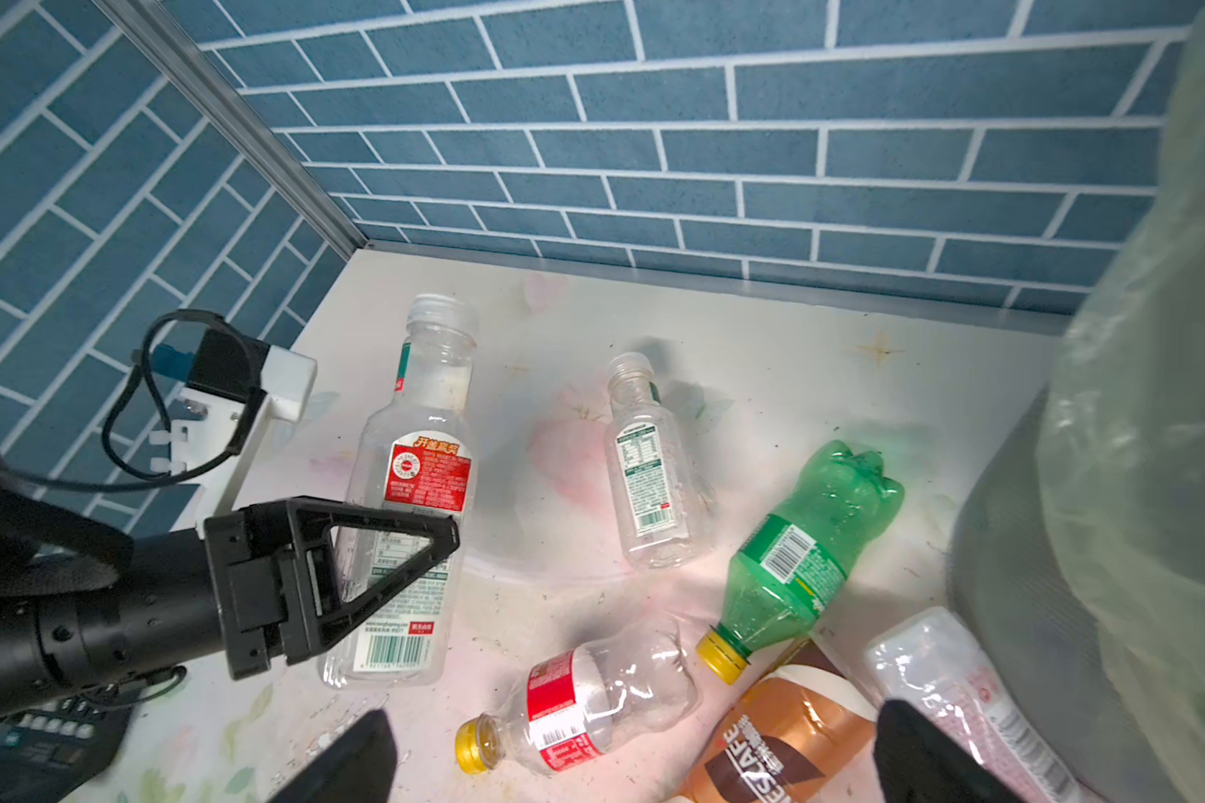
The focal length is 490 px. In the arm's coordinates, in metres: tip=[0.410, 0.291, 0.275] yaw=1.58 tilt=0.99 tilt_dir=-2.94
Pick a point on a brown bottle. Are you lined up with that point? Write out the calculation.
Brown bottle: pixel (767, 743)
Spot straight below the gripper: (731, 732)
Gap right in the picture ≈ 0.020 m
Gap up in the picture ≈ -0.004 m
Picture right, in the arm's axes = (cos(yaw), sin(yaw)) = (cos(1.58), sin(1.58)) = (-0.009, 1.000)
Picture up, in the arm's axes = (-sin(yaw), cos(yaw)) = (-1.000, -0.009)
Move = gap right * picture right + gap up * picture up = 0.020 * (-0.009, 1.000) + (-0.004) * (-1.000, -0.009) = (0.004, 0.020) m
Goal = tip + move = (0.410, 0.291) + (0.004, 0.020) = (0.414, 0.311) m
Distance to move = sqrt(0.004^2 + 0.020^2) = 0.02040 m
Lined up (within 0.02 m)? 0.02040 >= 0.02, so no
